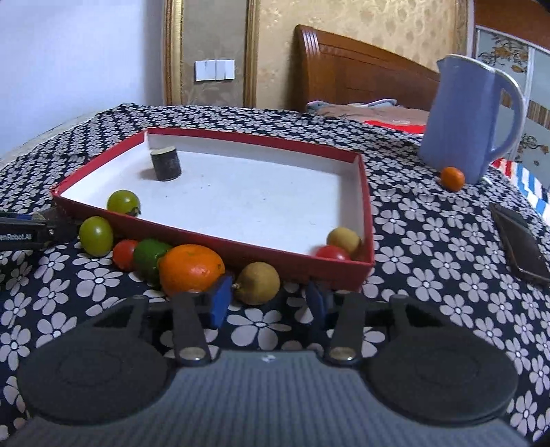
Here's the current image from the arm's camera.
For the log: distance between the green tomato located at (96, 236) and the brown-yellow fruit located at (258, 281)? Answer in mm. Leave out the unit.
142
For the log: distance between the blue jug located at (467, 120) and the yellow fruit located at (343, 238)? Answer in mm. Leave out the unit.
380
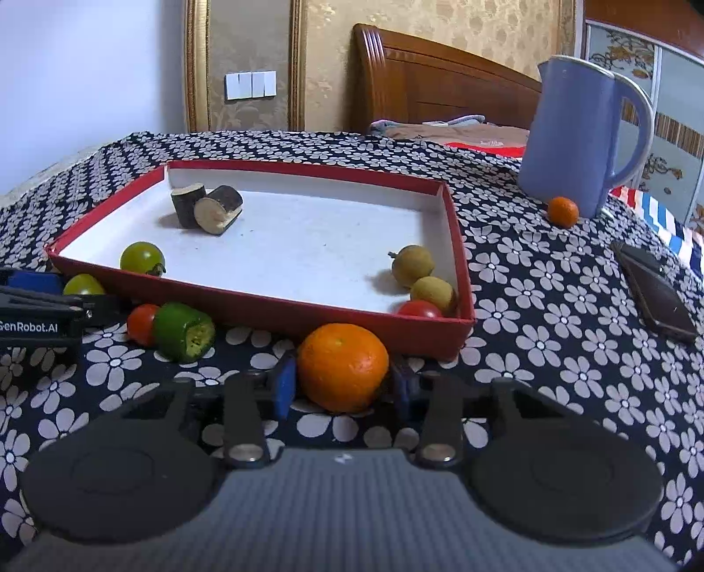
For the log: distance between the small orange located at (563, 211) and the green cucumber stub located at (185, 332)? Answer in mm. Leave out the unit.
414
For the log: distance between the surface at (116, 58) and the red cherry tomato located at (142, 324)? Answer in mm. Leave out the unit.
1078
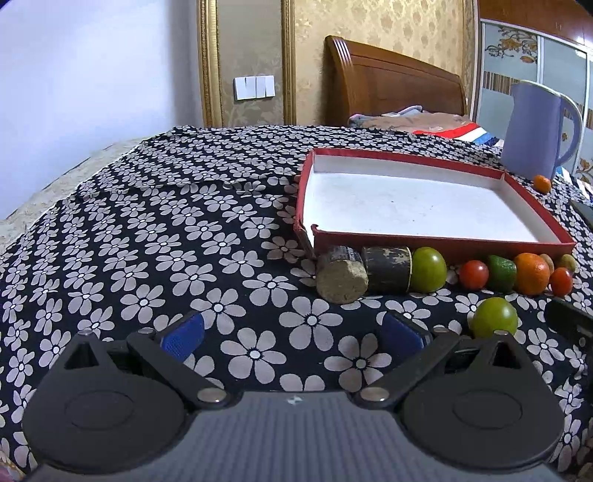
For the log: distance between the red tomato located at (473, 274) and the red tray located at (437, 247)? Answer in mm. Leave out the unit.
39
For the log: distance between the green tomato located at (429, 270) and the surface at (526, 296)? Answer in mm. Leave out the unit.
106
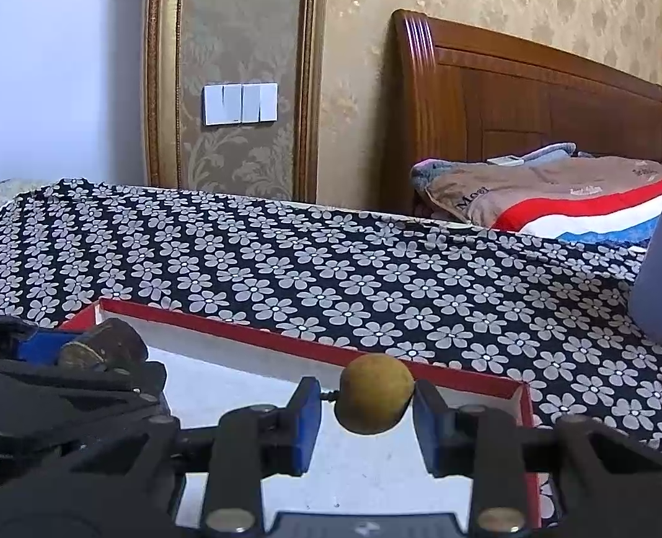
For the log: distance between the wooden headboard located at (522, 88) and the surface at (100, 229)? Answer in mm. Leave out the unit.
1312
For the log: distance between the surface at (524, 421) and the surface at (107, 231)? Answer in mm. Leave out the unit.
527
